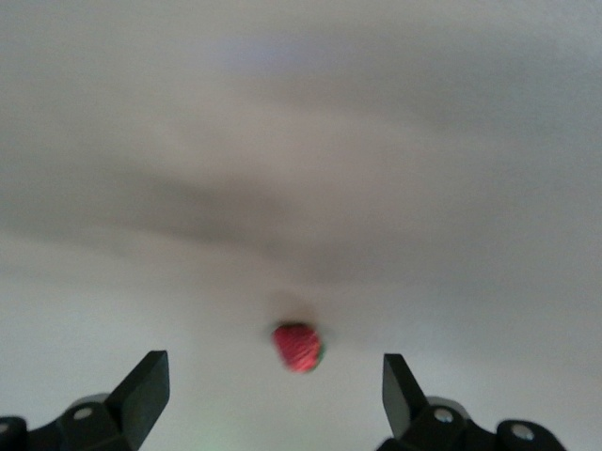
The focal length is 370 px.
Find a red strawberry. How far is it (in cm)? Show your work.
Pixel: (297, 342)
Opposite edges: (288, 323), (311, 369)
Span in the image = √((311 − 288)² + (369 − 323)²) = 51 px
Actual span ≈ 3.6 cm
Depth = focal length × actual span ÷ span in the image = 370 × 3.6 ÷ 51 = 26.1 cm
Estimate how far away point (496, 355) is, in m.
0.293
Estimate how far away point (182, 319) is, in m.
0.266
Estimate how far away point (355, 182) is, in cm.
20.5
